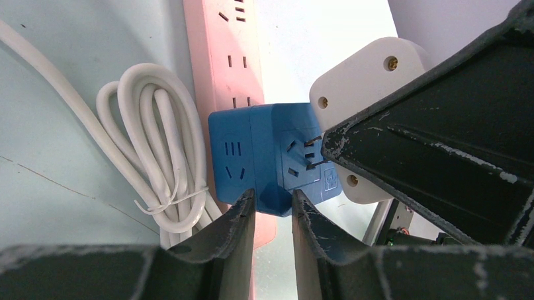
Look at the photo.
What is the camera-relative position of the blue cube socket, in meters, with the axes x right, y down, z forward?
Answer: [-0.007, -0.002, 0.149]
